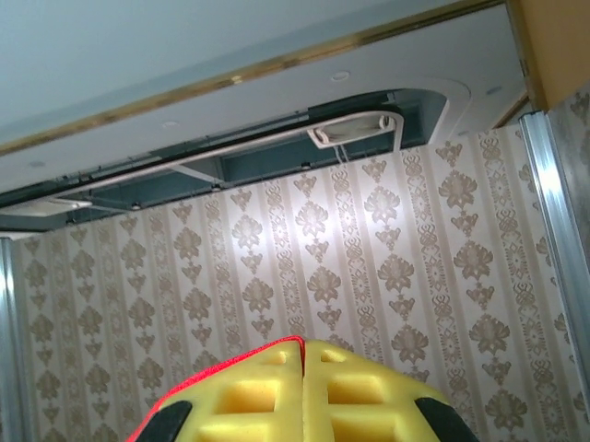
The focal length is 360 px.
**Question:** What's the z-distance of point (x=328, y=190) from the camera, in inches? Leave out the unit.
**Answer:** 28.5

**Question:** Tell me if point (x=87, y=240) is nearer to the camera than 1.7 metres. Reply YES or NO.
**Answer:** YES

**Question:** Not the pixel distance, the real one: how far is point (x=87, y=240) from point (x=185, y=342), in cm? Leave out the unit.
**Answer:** 34.2

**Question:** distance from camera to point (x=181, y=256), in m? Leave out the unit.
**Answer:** 0.790

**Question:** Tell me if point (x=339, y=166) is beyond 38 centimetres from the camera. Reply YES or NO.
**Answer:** YES

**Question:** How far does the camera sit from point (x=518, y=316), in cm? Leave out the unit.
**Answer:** 63.3

